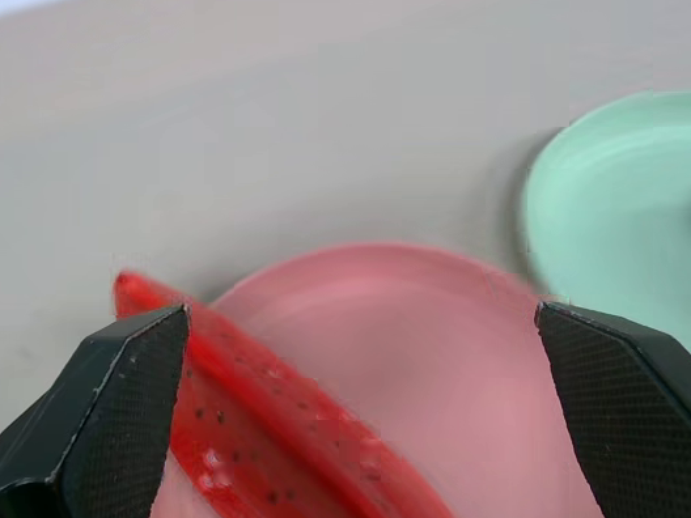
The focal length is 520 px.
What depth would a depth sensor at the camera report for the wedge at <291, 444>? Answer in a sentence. The depth is 176 mm.
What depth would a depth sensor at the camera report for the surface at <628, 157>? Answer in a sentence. The depth is 300 mm.
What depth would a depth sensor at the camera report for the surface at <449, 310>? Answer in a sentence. The depth is 247 mm.
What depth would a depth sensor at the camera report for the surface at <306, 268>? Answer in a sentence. The depth is 263 mm.
